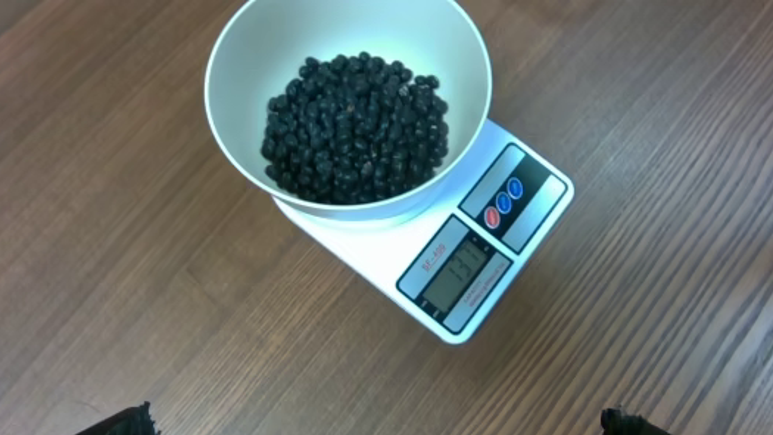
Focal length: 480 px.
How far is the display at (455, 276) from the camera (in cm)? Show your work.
True size ≈ 5.1 cm
Endpoints: (434, 304), (478, 247)
Size in pixels = sqrt((478 - 434)^2 + (304 - 247)^2) = 72 px
Distance from the camera = focal length * true size / size in pixels = 480 * 5.1 / 72 = 34.0 cm
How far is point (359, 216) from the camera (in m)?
0.27
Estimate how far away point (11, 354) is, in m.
0.34
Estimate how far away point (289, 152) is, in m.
0.33
